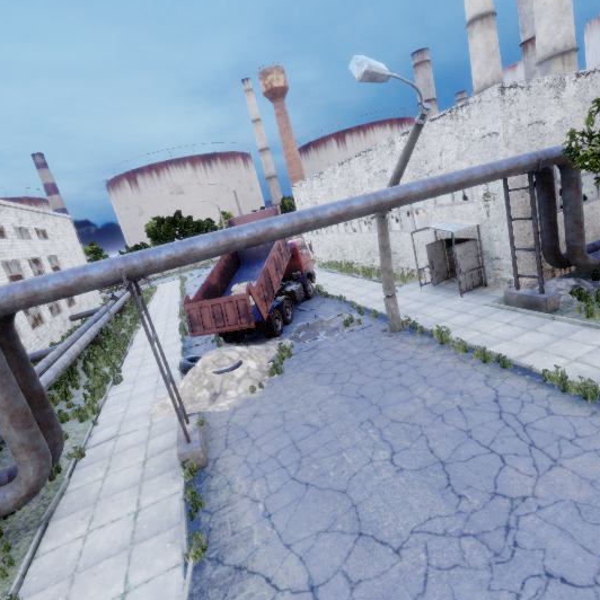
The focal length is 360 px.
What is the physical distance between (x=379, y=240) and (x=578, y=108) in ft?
33.7

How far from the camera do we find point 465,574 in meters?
5.02

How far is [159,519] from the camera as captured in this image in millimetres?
7780

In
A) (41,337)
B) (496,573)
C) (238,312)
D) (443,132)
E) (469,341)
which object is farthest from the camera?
(41,337)

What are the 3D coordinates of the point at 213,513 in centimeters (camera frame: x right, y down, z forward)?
(-173, 434, 750)

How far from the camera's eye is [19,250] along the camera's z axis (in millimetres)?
28701

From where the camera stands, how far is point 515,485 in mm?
6114

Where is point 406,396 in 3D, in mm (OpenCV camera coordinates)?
(2882, 2588, 9593)

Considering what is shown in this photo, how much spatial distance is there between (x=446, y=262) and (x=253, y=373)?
11633 millimetres

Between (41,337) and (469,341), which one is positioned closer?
(469,341)

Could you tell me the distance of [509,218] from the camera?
12513 mm

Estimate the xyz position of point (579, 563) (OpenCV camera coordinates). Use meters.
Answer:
(3.78, 3.56, 4.73)

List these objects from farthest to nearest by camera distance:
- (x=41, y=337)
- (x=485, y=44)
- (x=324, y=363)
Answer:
(x=485, y=44), (x=41, y=337), (x=324, y=363)

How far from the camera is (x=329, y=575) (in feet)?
18.3

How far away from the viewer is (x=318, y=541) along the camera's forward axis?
619 cm

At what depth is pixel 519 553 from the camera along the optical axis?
16.6ft

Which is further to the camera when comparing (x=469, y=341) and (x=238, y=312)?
(x=238, y=312)

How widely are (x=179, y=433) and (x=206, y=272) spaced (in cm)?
4605

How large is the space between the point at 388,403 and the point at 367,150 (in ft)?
57.1

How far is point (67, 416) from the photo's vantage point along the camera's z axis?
13894 mm

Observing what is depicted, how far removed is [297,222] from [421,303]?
31.4 ft

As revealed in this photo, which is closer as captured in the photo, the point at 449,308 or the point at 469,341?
the point at 469,341

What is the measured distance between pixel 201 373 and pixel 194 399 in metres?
0.95
